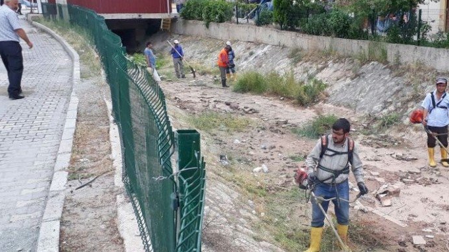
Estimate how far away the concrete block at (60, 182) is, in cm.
602.3
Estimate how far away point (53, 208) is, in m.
5.301
